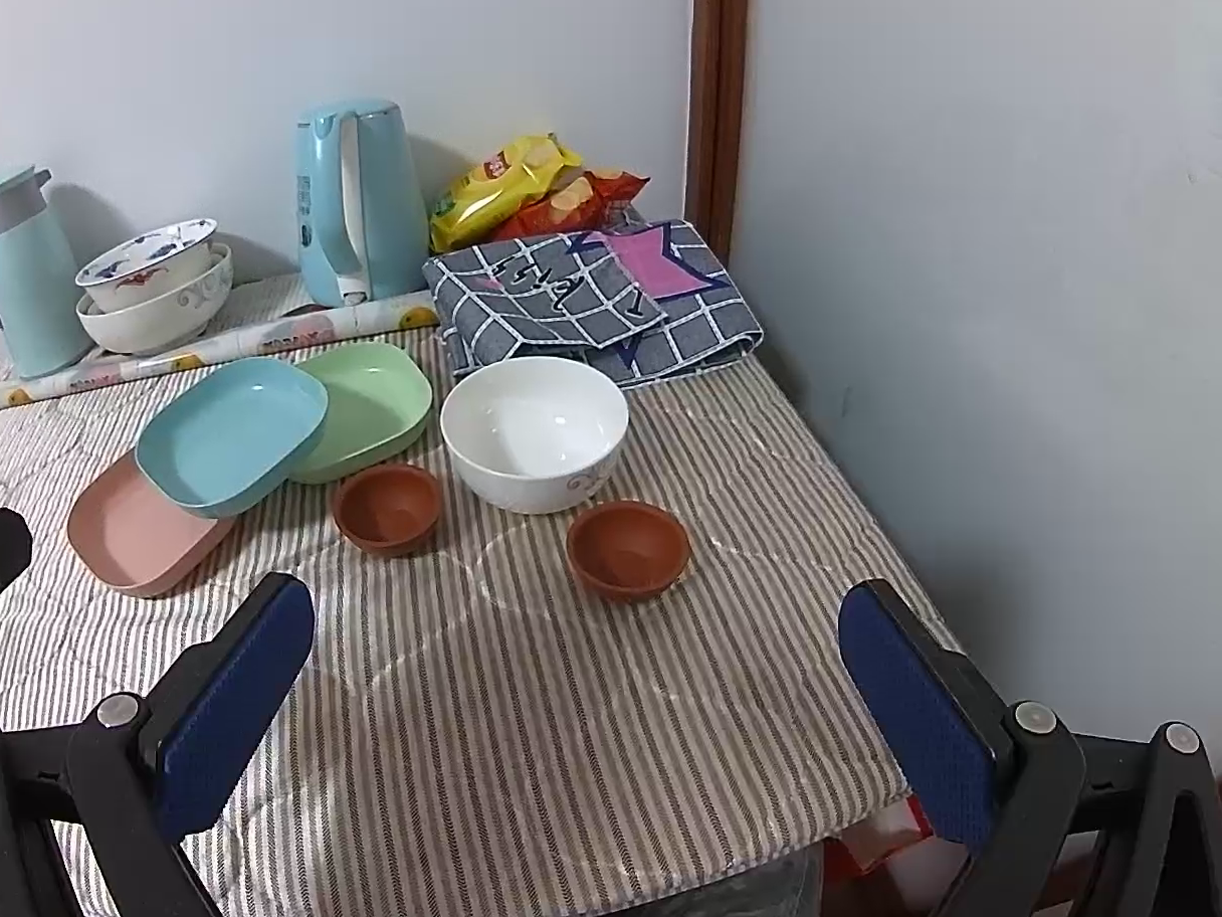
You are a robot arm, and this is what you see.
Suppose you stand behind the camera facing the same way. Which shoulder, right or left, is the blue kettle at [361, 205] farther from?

Right.

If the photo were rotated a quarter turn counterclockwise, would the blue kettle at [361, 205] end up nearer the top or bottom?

Bottom.

